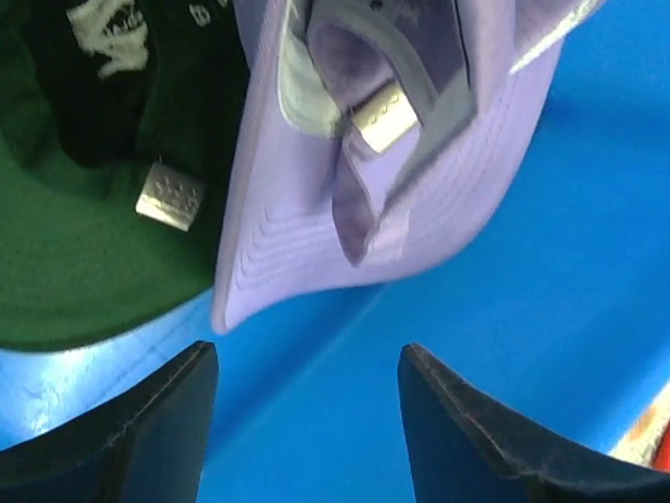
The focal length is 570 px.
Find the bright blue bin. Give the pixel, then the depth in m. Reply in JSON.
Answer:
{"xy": [606, 248], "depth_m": 0.255}

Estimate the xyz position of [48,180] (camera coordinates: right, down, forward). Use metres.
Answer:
(-0.088, -0.022, 0.171)

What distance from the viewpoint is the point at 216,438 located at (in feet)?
0.862

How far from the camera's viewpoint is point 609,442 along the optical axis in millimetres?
209

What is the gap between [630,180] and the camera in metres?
0.270

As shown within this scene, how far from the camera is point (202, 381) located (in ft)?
0.429

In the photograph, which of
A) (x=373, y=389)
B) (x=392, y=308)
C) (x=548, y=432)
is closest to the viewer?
(x=548, y=432)

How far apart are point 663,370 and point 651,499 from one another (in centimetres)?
20.4

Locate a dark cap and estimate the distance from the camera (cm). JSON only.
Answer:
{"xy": [26, 219], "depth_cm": 18.0}

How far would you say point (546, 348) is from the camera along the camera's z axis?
0.238 m

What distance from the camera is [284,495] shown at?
0.773ft

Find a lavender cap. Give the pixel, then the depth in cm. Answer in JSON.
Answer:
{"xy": [432, 147], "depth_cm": 13.7}

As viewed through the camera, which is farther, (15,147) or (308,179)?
(308,179)

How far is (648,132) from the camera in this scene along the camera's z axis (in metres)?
0.278

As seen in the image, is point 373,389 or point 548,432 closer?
point 548,432

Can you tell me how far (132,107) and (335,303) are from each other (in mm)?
134

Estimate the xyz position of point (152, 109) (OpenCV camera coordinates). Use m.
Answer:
(-0.060, -0.047, 0.187)

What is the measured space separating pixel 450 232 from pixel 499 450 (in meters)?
0.171

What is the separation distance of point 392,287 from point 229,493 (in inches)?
4.91

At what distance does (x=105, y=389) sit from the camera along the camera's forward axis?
226 millimetres
